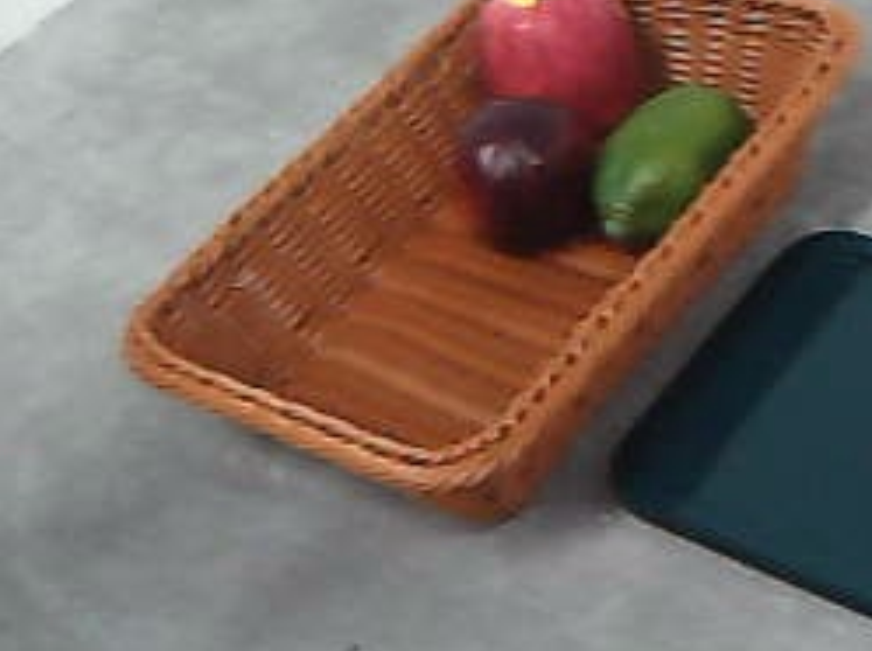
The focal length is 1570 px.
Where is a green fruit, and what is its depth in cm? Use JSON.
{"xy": [674, 162], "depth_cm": 62.4}
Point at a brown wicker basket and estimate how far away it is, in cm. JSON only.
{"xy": [365, 306], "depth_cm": 67.9}
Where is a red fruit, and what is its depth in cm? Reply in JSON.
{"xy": [562, 29], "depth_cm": 66.9}
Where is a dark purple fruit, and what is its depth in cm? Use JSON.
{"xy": [527, 162], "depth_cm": 63.6}
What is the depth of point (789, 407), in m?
0.60
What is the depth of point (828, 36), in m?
0.65
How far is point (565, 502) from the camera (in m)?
0.59
